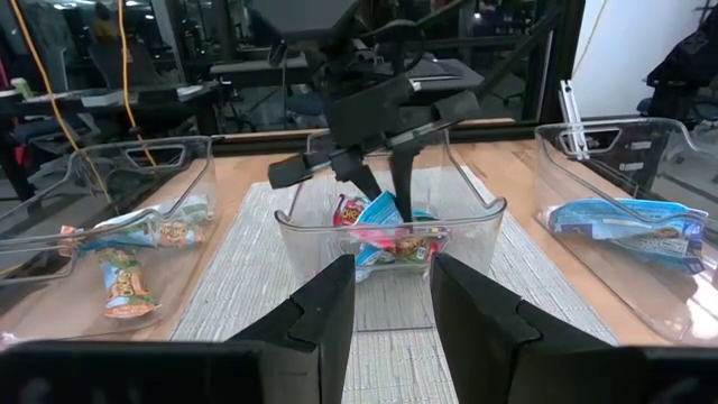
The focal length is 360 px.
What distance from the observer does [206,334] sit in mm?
306

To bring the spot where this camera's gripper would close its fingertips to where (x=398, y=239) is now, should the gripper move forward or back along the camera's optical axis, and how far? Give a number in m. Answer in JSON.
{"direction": "forward", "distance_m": 0.149}

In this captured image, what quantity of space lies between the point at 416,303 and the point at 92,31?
278.5 cm

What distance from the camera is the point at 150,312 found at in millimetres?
331

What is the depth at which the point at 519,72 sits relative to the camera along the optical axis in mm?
699

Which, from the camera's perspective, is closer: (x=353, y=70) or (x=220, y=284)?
(x=353, y=70)

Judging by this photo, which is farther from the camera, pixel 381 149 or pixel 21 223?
pixel 21 223

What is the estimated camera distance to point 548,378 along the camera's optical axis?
51 mm

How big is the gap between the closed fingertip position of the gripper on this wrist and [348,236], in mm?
148

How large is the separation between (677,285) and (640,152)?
250 mm

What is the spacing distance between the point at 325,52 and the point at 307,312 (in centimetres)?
24.6

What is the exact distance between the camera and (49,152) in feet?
7.69

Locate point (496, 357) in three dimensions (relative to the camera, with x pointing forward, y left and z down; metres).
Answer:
(0.065, -0.024, 0.027)

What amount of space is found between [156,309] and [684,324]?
1.472ft

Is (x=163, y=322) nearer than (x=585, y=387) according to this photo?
No

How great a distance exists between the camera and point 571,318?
11.81 inches

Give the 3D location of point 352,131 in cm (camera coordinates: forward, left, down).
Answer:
(28.2, 0.7, -5.7)

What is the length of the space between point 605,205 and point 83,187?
0.63m

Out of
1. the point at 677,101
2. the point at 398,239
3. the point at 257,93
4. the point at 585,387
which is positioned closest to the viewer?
the point at 585,387

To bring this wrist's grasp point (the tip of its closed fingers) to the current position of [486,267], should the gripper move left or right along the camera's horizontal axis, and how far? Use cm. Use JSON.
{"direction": "right", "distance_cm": 9.0}

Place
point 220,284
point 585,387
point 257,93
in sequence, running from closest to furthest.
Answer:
point 585,387
point 220,284
point 257,93

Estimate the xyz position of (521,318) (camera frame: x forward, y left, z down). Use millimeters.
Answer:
(66, -29, 21)

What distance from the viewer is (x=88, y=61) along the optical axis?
2.08 m

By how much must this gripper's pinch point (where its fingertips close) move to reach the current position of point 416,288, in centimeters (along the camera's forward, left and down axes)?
(18.4, -3.4, 4.8)

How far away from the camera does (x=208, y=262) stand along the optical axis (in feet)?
1.33

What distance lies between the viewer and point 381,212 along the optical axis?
0.32 m

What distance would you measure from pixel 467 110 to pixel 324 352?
27.5 centimetres
